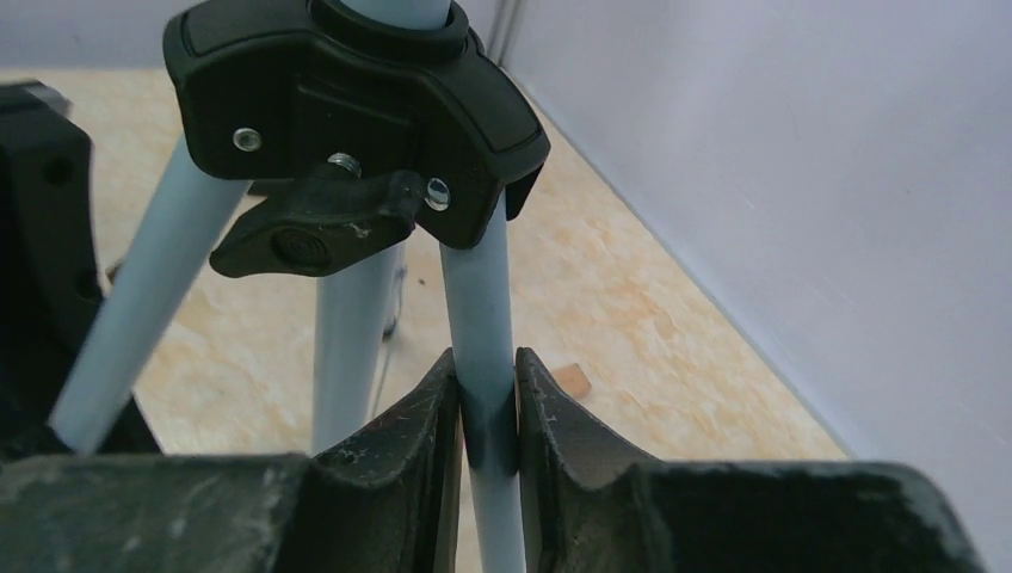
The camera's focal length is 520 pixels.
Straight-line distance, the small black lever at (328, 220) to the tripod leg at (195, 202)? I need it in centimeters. 3.8
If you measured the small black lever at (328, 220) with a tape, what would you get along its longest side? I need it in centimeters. 5.1
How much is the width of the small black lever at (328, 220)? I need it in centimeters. 2.1
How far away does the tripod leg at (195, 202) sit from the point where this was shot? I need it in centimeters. 11.6
